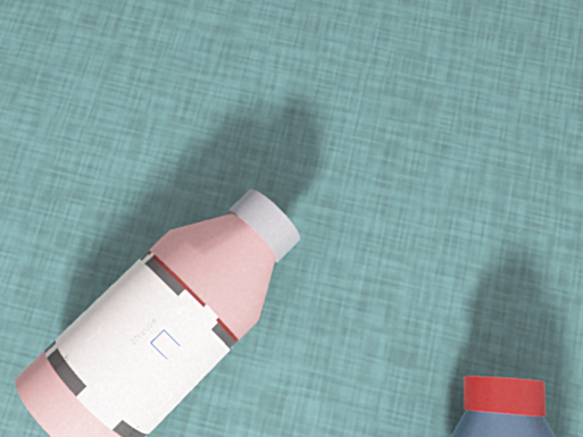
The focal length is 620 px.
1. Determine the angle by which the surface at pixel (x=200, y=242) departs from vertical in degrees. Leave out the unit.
54
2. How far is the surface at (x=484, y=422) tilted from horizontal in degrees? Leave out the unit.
53
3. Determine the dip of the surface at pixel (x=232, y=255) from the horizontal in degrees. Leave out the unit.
30
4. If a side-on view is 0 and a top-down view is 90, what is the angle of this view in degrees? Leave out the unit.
74
